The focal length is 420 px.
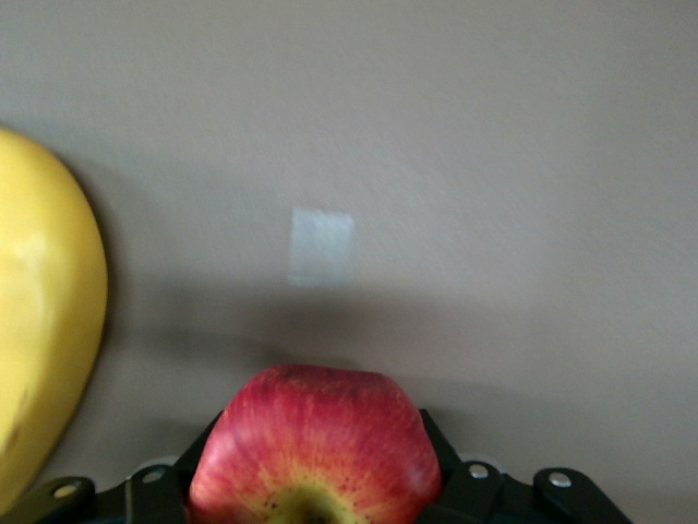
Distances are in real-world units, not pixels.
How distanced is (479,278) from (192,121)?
0.437 ft

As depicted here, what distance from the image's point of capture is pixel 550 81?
0.568 ft

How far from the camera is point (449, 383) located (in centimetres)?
17.6

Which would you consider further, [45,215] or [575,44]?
[575,44]

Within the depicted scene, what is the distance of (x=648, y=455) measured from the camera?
0.18 m

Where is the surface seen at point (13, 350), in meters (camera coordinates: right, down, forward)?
(-0.109, 0.027, 0.135)

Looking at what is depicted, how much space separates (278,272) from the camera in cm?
17.2

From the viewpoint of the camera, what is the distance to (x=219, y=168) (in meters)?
0.17

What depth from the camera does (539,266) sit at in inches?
6.92

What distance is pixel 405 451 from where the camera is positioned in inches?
4.17

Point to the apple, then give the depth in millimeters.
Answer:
[316, 449], 103 millimeters

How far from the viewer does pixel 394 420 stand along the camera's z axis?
4.35 inches

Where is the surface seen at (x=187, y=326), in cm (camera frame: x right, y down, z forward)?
(-6.7, 2.5, 17.2)

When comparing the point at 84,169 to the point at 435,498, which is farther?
the point at 84,169

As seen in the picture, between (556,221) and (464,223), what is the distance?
3.9 cm

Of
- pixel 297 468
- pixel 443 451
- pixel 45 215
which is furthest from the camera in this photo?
pixel 45 215

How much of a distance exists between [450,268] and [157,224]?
121 millimetres

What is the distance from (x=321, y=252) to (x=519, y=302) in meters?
0.09
